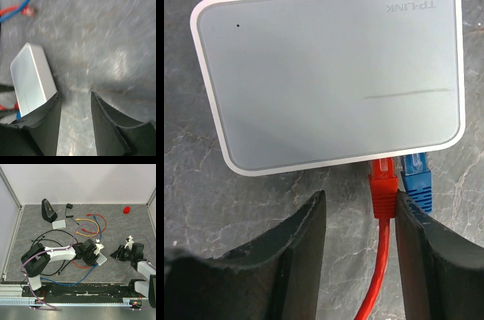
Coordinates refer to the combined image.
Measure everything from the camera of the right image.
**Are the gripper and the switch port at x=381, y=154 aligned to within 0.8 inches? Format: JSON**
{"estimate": false}

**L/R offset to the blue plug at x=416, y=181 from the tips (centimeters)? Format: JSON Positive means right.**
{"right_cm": 2.8}

